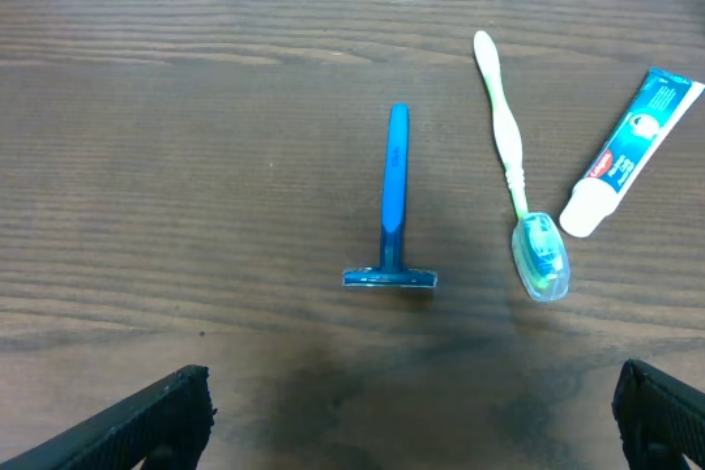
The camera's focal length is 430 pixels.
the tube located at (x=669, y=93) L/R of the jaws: Right
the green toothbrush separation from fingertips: 10.9 cm
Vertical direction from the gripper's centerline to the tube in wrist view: Up
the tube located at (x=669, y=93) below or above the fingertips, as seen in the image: Above
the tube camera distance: 24.0 cm
